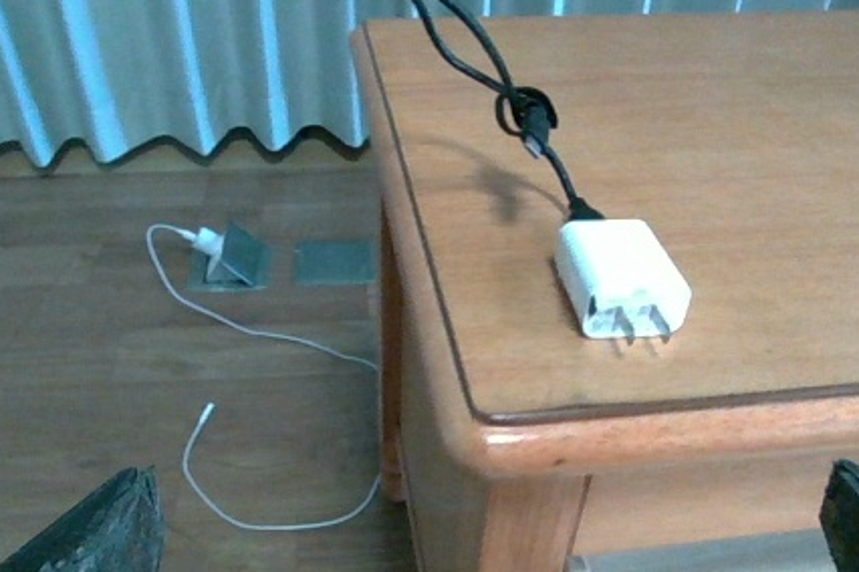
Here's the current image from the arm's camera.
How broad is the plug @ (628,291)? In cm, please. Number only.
4.6
